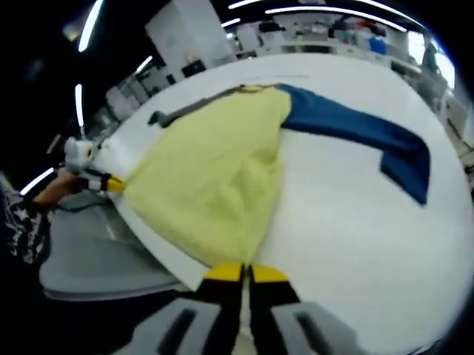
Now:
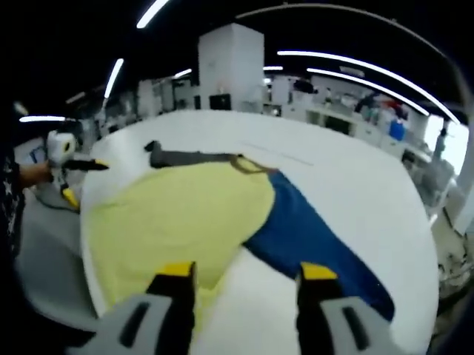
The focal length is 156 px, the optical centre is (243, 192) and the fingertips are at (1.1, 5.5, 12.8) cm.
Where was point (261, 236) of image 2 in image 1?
[293, 118]
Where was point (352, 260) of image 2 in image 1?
[379, 121]
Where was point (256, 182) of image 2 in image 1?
[267, 93]
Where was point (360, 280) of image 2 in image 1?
[390, 131]
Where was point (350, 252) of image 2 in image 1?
[371, 116]
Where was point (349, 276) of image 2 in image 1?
[380, 130]
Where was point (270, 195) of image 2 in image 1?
[285, 96]
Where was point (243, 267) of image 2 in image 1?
[291, 140]
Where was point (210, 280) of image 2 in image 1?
[269, 157]
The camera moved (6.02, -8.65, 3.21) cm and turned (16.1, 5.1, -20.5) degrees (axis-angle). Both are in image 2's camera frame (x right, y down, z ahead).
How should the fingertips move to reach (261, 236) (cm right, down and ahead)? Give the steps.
In image 1: (293, 118)
Lens distortion: too large to triangulate
Estimated depth: about 21.9 cm
Right of the camera: about 2.7 cm
Down from the camera: about 6.5 cm
From the fingertips = (right, down, depth) - fingertips = (2.7, 6.5, 21.9) - (1.1, 5.5, 12.8) = (1.6, 1.0, 9.1) cm
Between the fingers? no
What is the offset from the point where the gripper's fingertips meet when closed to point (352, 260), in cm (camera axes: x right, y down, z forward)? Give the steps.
In image 1: (379, 121)
Lens distortion: too large to triangulate
Estimated depth: about 16.7 cm
Right of the camera: about 15.8 cm
Down from the camera: about 9.9 cm
From the fingertips = (right, down, depth) - fingertips = (15.8, 9.9, 16.7) - (1.1, 5.5, 12.8) = (14.7, 4.4, 3.9) cm
Between the fingers? no
